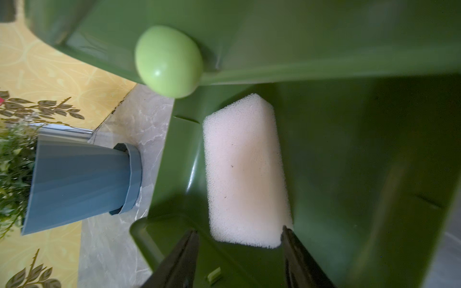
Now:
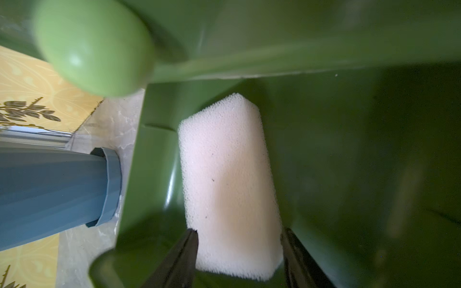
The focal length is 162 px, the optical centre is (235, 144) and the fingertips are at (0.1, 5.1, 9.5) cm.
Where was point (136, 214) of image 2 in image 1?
[165, 192]
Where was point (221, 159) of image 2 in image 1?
[239, 149]
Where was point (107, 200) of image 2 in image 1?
[130, 191]
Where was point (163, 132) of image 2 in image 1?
[190, 123]
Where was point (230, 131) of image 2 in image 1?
[247, 126]
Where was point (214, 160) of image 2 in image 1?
[234, 149]
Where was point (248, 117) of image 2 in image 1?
[264, 114]
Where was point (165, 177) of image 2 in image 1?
[189, 163]
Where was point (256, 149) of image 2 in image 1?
[269, 142]
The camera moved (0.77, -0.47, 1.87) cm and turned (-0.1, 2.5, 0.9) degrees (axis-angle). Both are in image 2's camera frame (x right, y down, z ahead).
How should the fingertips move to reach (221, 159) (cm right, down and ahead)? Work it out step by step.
Match in image 1: (239, 149)
Lens distortion: small
With the camera's turn undone = (239, 149) rotated by (0.1, -2.5, -0.9) degrees = (232, 149)
Shift in x = 232 - 221 = 11 px
Pixels from centre = 232 - 235 = -3 px
Depth = (focal length * move right - pixels from centre * move ahead) / shift = (162 * 0.77 - (-3) * 1.87) / 11 = (124.74 - (-5.61)) / 11 = 130.35 / 11 = 11.8 cm
Right of the camera = (x - centre x) * depth / focal length = (221 - 235) * 11.8 / 162 = -1.0 cm
Down from the camera = (y - centre y) * depth / focal length = (159 - 144) * 11.8 / 162 = 1.1 cm
Offset = (right, down, depth) - fingertips = (-1.0, 1.1, 11.8) - (0.1, 5.1, 9.5) = (-1.1, -4.0, 2.3) cm
Between the fingers? no
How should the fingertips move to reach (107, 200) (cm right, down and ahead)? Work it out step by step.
Match in image 1: (130, 191)
Lens distortion: small, but non-square pixels can throw off triangulation
Depth: about 26.2 cm
Right of the camera: about -20.8 cm
Down from the camera: about 8.5 cm
Offset = (right, down, depth) - fingertips = (-20.8, 8.5, 26.2) - (0.1, 5.1, 9.5) = (-20.9, 3.4, 16.7) cm
Between the fingers? no
